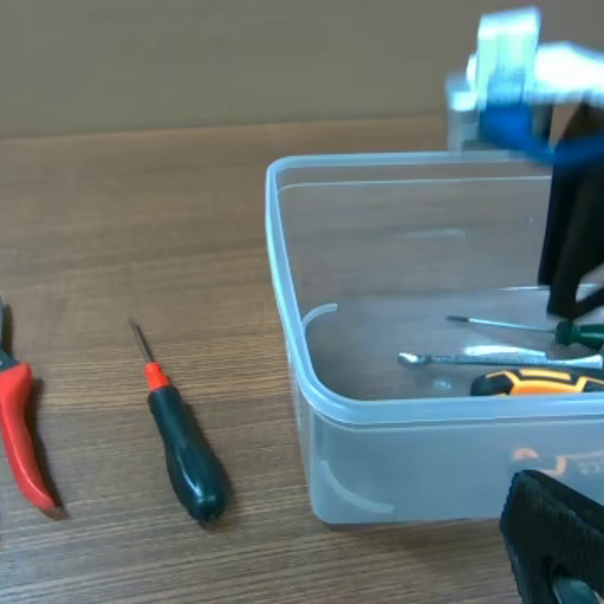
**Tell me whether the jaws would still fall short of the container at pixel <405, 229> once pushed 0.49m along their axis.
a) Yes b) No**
b)

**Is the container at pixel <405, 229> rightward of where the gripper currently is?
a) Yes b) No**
a)

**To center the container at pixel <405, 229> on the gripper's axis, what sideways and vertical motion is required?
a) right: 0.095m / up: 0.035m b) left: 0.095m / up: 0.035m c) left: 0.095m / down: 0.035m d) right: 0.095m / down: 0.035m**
d)

